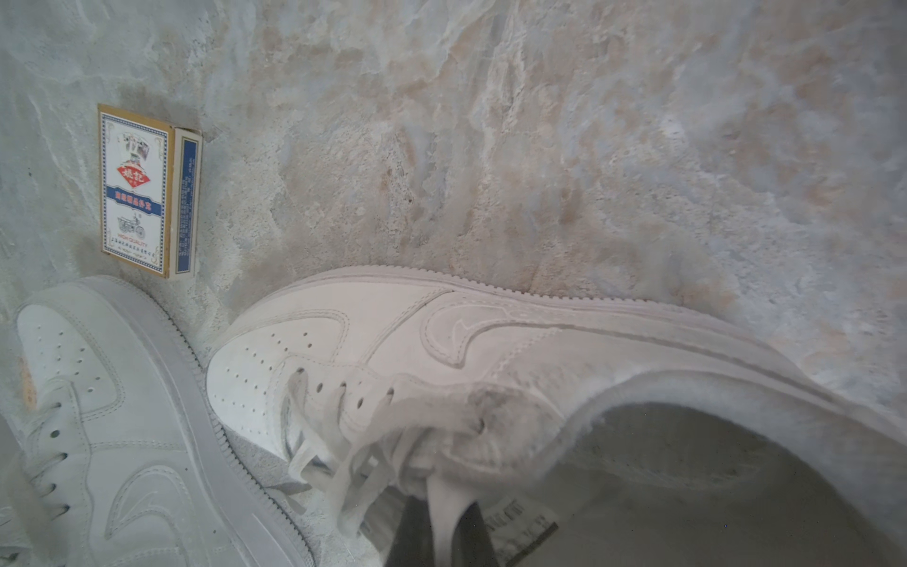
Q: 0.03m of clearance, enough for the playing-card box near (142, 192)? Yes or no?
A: no
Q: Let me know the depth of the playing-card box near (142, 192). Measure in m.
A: 0.185m
